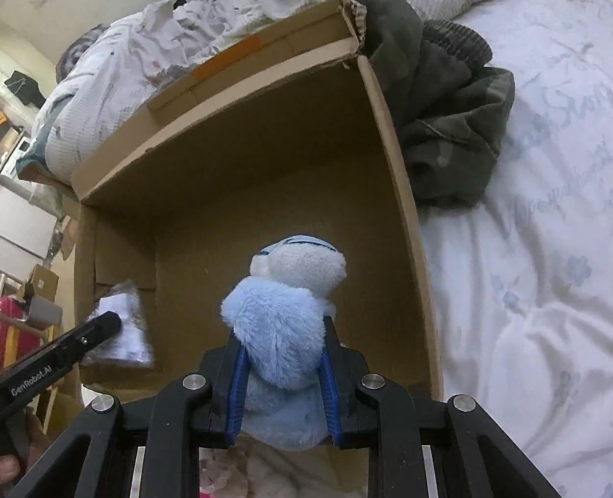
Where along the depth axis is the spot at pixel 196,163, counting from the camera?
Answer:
221 mm
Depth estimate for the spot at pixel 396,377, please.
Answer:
189 mm
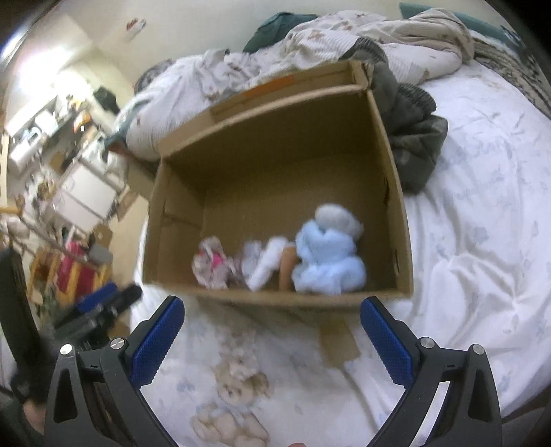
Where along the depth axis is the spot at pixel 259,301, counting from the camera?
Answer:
159 mm
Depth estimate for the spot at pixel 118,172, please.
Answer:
725 mm
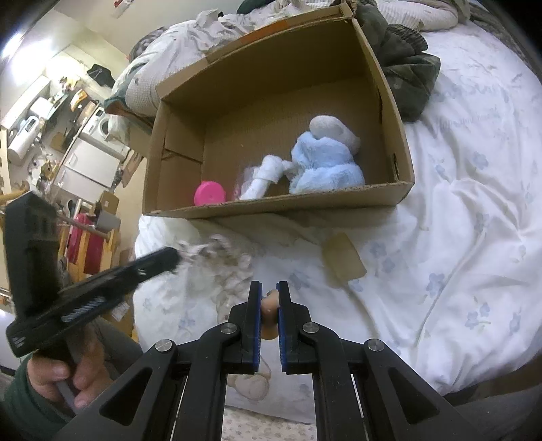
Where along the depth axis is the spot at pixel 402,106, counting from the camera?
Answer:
186 mm
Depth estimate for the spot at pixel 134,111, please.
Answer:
445 mm
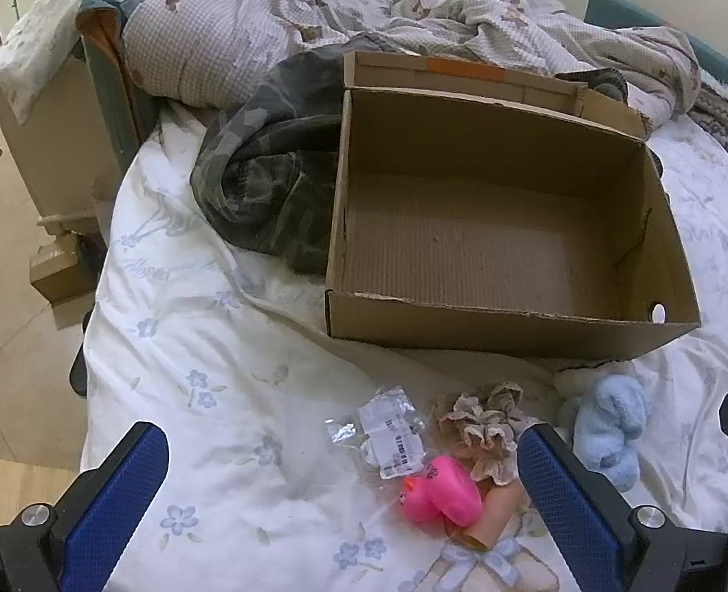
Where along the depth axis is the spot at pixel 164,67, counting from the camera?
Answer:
456 mm
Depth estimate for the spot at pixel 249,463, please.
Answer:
257 mm
